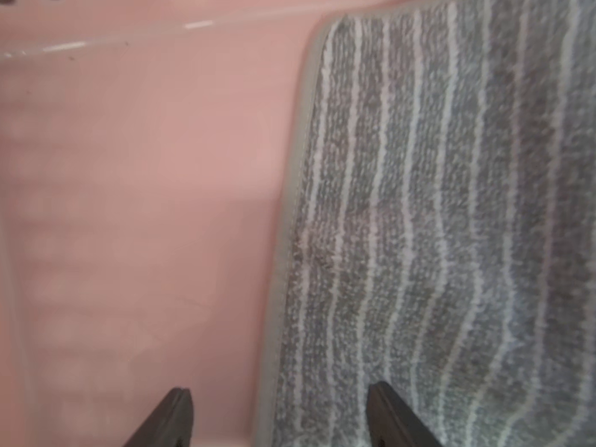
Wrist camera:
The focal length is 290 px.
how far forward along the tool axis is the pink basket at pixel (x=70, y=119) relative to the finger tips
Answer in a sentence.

The approach depth from the fingertips to the pink basket at pixel (x=70, y=119) is about 54mm.

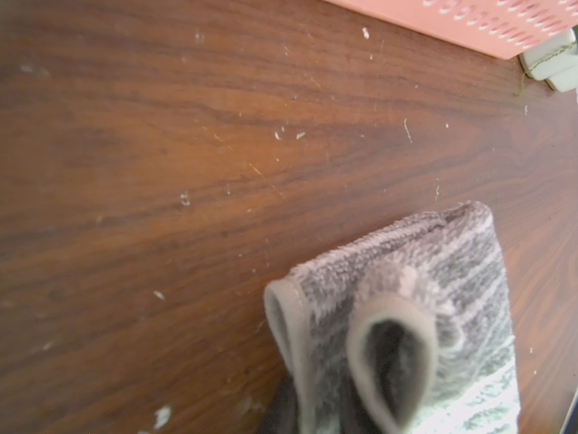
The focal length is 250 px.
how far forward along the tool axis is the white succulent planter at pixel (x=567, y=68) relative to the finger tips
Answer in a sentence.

The approach depth from the fingertips to the white succulent planter at pixel (x=567, y=68) is about 221mm.

